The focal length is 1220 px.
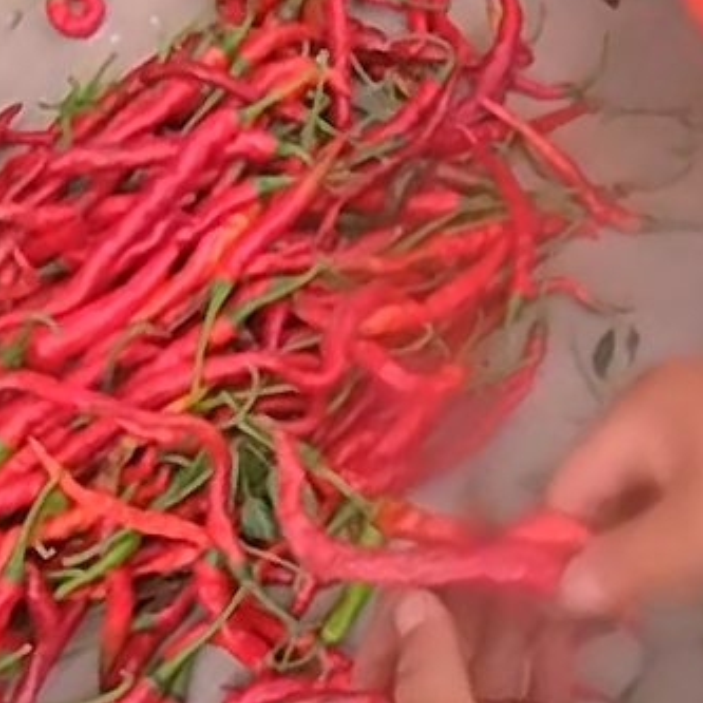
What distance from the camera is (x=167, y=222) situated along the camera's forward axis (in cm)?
55.1

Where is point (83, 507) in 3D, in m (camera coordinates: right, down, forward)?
(-0.105, 0.062, 0.494)

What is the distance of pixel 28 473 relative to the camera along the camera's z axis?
20.15 inches

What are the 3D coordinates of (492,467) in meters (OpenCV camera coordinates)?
(0.067, 0.055, 0.572)

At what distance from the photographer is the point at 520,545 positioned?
369mm

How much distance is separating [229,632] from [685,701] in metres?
0.202

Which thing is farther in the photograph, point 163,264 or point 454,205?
point 454,205

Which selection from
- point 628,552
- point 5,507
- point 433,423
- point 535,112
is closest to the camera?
point 628,552

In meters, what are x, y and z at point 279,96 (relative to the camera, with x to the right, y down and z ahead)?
(-0.033, -0.122, 0.599)

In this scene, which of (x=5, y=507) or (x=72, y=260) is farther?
(x=72, y=260)

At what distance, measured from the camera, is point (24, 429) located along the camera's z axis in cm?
50.9

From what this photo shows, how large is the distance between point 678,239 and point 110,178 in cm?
28.6

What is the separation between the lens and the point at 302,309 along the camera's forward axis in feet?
1.830

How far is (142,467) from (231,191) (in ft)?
0.431

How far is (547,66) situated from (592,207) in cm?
10.1

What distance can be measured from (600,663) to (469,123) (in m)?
0.291

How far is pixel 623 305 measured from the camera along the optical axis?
60.9 centimetres

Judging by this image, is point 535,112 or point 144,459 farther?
point 535,112

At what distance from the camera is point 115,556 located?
510 millimetres

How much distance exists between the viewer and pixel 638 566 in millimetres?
350

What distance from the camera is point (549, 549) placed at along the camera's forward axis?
14.48 inches

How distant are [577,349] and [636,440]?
0.826 ft

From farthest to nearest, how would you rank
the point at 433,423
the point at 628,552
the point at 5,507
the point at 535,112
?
the point at 535,112
the point at 433,423
the point at 5,507
the point at 628,552
